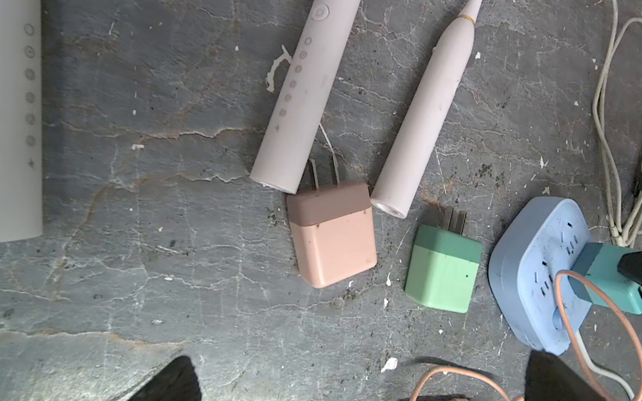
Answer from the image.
* **the pink adapter located at (331, 232) z distance from camera:** 19 cm
* **the point at (312, 111) depth estimate:** 19 cm
* **closest to lens, the point at (613, 394) or the point at (464, 342):** The point at (464, 342)
* **the point at (313, 279) distance to camera:** 19 cm
* **the point at (447, 335) distance from lens:** 26 cm
* **viewer distance to the point at (25, 178):** 15 cm
* **measured depth of the point at (442, 55):** 22 cm
* **3D dist the point at (613, 394) to the pink adapter located at (331, 232):** 39 cm
